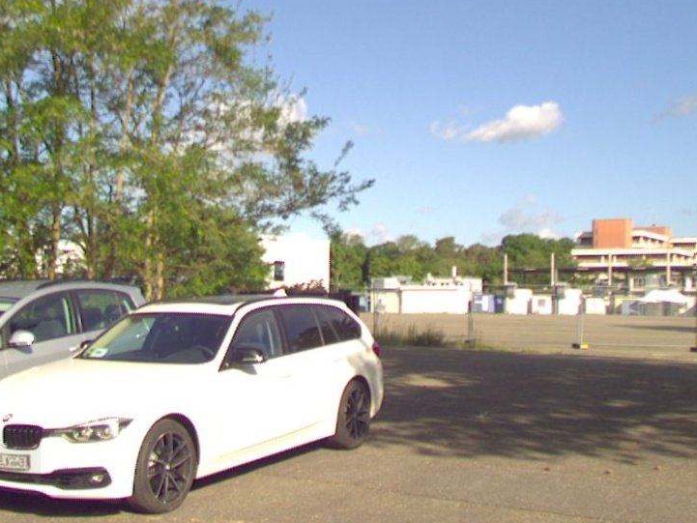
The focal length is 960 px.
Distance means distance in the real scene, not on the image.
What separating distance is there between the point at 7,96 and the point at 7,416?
13282 millimetres

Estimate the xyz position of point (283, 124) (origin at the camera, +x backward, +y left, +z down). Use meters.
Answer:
(-20.13, 1.40, -2.78)

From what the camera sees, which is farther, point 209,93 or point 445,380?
point 209,93

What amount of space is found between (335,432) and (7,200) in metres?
11.3

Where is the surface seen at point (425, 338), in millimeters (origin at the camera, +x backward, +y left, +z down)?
(-31183, -2367, 2400)

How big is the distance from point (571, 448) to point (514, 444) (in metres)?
0.53

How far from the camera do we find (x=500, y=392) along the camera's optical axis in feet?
44.1

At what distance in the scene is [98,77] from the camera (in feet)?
65.7

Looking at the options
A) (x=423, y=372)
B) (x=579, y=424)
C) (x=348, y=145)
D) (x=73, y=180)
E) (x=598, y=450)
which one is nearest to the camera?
(x=598, y=450)

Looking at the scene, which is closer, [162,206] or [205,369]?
[205,369]

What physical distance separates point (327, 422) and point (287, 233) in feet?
34.8

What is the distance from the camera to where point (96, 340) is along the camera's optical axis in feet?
26.6

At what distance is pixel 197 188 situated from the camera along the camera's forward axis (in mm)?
17394

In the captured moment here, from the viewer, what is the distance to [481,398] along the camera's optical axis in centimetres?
1259

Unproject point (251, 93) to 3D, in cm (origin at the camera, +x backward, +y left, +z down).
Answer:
(-2134, 219, -363)

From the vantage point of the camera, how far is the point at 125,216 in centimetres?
1817

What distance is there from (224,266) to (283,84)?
6.05m

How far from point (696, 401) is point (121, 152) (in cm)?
1214

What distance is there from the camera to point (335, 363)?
28.9 ft

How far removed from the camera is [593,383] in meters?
14.9

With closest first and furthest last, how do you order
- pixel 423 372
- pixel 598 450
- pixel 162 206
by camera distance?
pixel 598 450, pixel 423 372, pixel 162 206

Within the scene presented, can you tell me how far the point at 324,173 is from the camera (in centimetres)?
1973

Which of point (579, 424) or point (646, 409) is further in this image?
point (646, 409)
